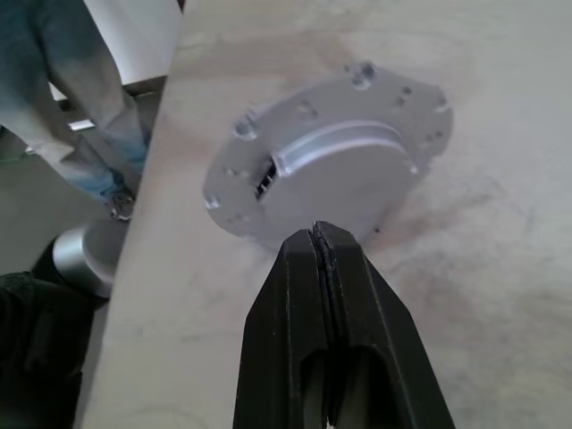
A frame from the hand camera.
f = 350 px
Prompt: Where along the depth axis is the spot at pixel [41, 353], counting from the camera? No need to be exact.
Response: About 28 centimetres

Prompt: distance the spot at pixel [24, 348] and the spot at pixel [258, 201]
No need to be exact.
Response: About 25 centimetres

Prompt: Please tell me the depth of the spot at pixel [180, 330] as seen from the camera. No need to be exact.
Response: About 19 centimetres

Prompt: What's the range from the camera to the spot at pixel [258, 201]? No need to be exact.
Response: About 13 centimetres

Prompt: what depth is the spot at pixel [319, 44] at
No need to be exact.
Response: About 33 centimetres

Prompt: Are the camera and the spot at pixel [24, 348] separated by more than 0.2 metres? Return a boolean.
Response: True

